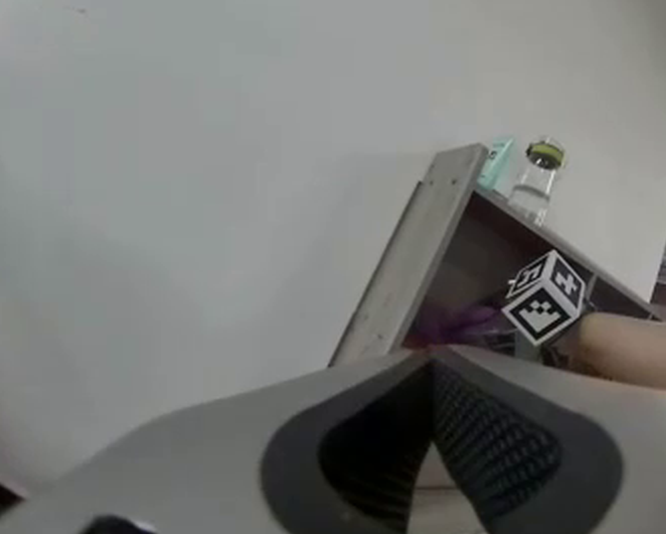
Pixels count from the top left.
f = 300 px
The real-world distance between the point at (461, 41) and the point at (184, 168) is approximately 49.3 centimetres.
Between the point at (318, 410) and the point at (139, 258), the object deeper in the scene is the point at (139, 258).
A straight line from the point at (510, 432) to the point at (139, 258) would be 45.7 centimetres long.
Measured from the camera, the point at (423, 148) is 43.5 centimetres away.
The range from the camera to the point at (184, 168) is 38.5 centimetres.
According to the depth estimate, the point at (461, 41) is 39.9 centimetres from the camera.
